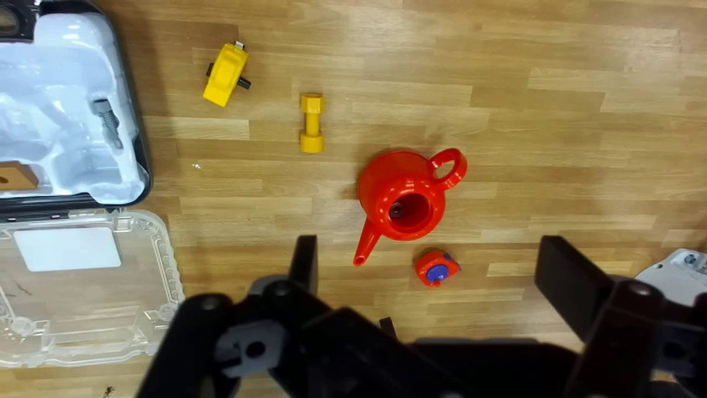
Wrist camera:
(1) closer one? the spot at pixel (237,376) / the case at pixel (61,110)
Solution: the spot at pixel (237,376)
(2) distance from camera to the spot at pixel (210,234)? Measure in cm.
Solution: 56.4 cm
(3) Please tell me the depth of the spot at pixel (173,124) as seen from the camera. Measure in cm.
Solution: 48.7 cm
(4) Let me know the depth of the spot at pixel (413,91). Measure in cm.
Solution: 50.1 cm
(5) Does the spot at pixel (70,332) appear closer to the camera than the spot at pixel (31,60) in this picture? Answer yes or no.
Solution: no
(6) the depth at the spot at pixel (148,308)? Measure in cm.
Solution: 60.3 cm
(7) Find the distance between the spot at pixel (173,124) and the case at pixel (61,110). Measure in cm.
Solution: 11.0 cm
